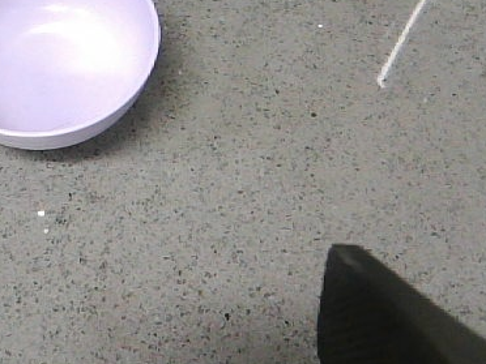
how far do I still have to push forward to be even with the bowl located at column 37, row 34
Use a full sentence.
The approach-axis offset between the TCP and the bowl located at column 37, row 34 is 29.8 cm.

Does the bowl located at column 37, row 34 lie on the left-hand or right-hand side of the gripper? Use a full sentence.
To line up with the bowl located at column 37, row 34, the gripper must shift left.

